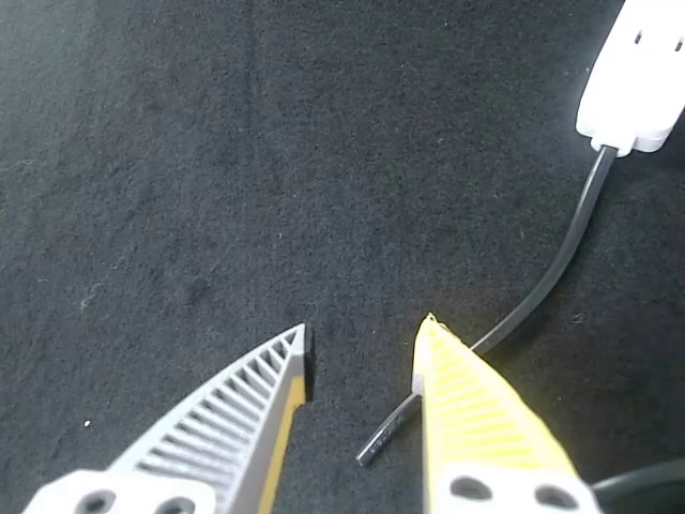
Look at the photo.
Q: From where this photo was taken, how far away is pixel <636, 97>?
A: 15.8 centimetres
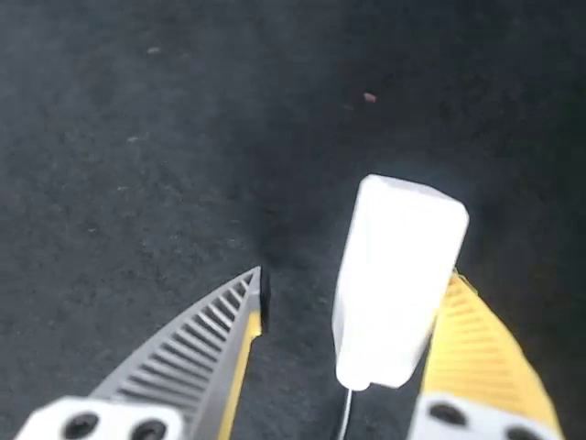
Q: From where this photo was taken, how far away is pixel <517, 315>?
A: 12.9 centimetres
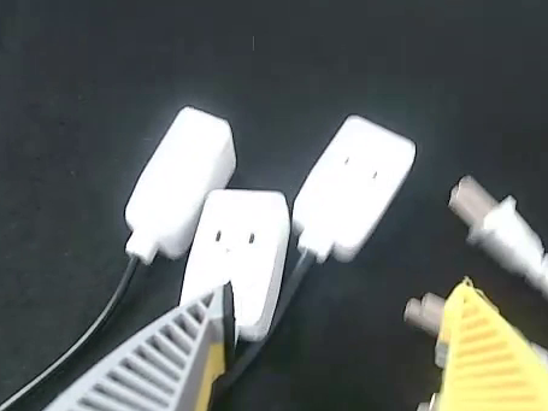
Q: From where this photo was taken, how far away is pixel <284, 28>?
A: 28.5 centimetres
